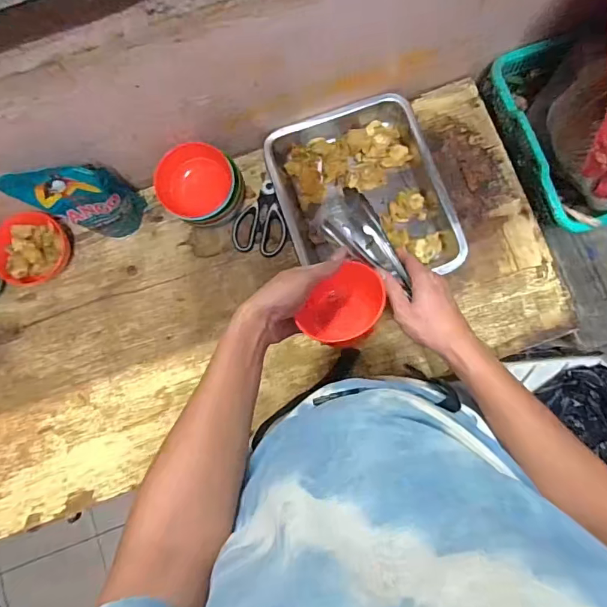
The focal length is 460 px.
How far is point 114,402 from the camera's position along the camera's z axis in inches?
28.72

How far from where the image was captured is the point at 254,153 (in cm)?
73.1

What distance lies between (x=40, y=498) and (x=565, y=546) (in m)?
0.71

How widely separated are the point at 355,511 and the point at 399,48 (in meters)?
0.61

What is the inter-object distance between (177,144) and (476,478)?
0.56 metres

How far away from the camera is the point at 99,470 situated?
0.72 m

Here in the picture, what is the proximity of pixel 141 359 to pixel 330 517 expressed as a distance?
1.676 feet

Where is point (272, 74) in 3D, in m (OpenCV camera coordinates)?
(-0.041, -0.305, 0.582)

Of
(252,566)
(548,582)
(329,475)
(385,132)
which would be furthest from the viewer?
(385,132)

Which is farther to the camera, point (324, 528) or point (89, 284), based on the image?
point (89, 284)

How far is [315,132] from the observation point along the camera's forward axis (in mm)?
745

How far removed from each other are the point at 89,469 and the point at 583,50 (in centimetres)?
96.6

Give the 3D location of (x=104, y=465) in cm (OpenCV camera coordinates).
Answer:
(-29.3, 23.5, 72.3)

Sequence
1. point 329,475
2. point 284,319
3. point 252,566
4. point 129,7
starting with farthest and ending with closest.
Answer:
point 284,319
point 129,7
point 329,475
point 252,566

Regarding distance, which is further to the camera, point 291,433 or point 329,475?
point 291,433

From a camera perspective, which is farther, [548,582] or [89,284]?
[89,284]

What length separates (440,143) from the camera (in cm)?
71.2

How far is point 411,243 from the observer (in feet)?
2.31

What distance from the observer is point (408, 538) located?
0.28 metres

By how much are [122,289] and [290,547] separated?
22.51 inches

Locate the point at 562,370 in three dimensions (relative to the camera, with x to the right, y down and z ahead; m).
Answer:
(0.532, 0.132, 0.930)

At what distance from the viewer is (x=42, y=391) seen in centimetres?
73.9

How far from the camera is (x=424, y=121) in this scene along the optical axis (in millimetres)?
728
